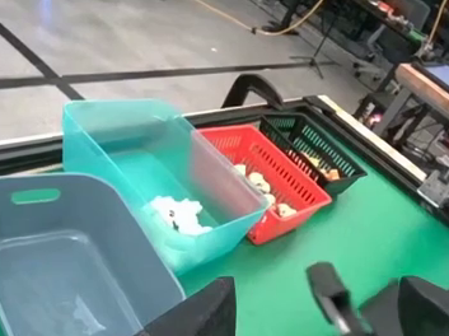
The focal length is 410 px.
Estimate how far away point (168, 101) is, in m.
2.371
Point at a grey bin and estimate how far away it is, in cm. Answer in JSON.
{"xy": [79, 280], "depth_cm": 32.2}
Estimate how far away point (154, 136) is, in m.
0.465
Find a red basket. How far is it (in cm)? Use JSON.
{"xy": [241, 143], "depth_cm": 53.9}
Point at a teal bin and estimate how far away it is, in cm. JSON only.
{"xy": [132, 144], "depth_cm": 45.9}
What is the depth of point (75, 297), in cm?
31.1
